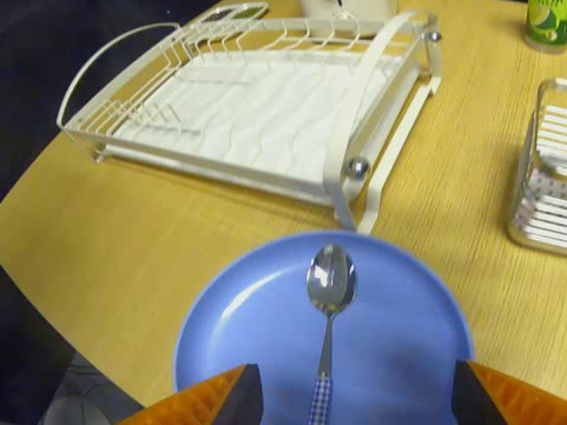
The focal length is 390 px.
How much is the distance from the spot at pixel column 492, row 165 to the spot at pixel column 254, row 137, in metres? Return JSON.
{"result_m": 0.230}
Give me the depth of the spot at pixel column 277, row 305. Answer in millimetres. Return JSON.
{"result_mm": 267}
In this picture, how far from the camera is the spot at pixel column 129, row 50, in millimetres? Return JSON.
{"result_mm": 880}
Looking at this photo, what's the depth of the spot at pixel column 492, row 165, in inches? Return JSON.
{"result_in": 11.3}
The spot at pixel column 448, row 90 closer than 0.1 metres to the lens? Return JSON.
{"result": false}
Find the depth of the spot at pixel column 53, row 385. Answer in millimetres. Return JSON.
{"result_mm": 1021}
